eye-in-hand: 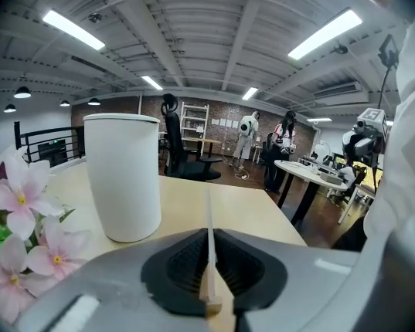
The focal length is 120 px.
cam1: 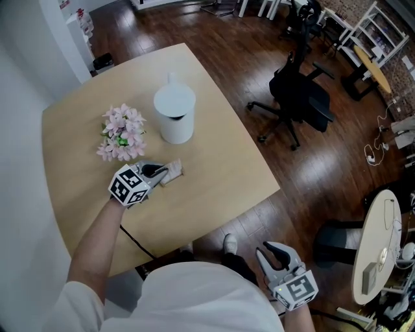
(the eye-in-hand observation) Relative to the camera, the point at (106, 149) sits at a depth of 0.4 ft.
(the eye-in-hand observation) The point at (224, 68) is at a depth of 9.1 ft.
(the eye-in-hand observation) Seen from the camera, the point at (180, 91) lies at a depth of 13.7 ft.
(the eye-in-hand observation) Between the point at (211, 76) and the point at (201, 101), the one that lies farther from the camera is the point at (201, 101).
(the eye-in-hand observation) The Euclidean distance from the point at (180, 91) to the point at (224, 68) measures 6.9 ft.
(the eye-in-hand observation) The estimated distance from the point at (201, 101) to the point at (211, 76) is 3.7 ft.
